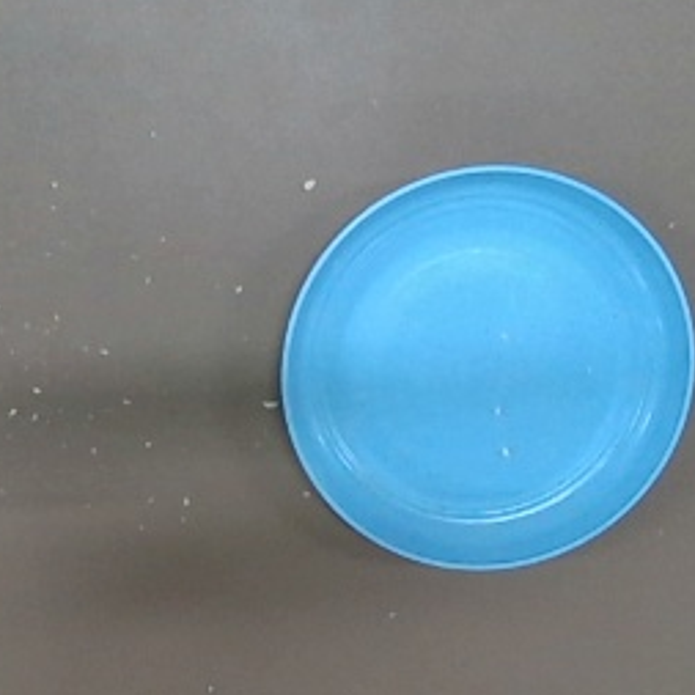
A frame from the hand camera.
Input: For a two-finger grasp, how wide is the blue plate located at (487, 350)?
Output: About 19.7 cm.
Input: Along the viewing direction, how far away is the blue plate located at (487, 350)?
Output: That's 52.8 cm.
